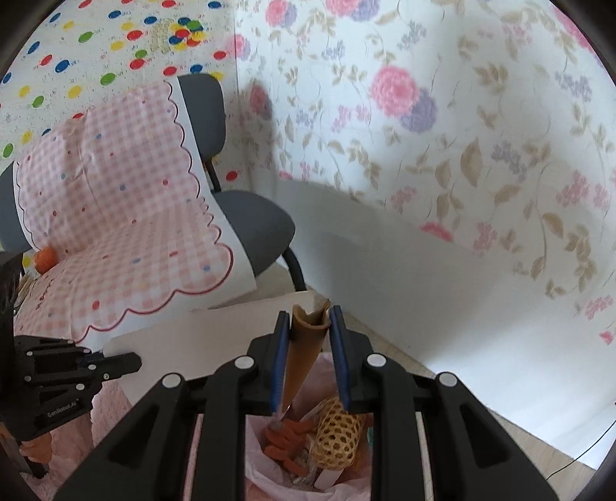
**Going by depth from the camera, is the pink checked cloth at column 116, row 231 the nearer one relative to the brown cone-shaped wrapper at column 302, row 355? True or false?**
false

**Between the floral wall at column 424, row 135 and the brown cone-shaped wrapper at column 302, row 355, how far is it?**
Roughly 42.1 centimetres.

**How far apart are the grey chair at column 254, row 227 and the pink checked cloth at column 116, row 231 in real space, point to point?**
The distance is about 38.1 centimetres.

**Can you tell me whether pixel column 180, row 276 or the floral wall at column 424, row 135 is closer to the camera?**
Pixel column 180, row 276 sits closer.

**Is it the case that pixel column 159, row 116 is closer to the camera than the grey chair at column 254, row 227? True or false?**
false

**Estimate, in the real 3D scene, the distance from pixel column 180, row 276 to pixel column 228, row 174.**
Straight line: 69.0 centimetres.

